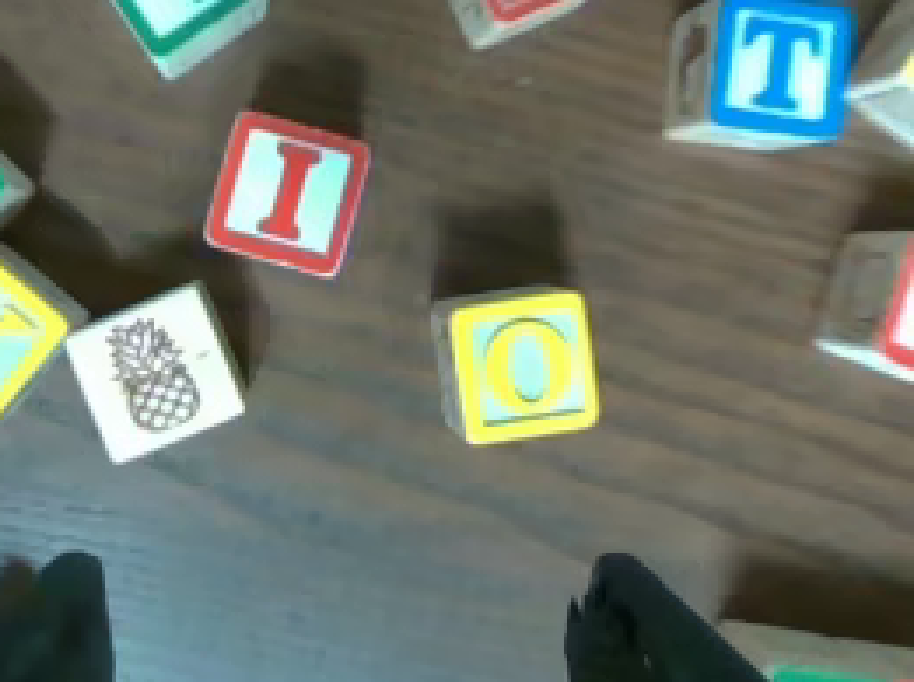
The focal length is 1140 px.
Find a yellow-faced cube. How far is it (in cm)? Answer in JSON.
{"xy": [516, 368], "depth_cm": 24.6}
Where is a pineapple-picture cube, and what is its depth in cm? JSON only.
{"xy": [152, 354], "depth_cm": 24.1}
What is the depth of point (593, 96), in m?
0.28
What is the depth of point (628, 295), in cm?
27.8
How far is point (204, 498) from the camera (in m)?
0.27
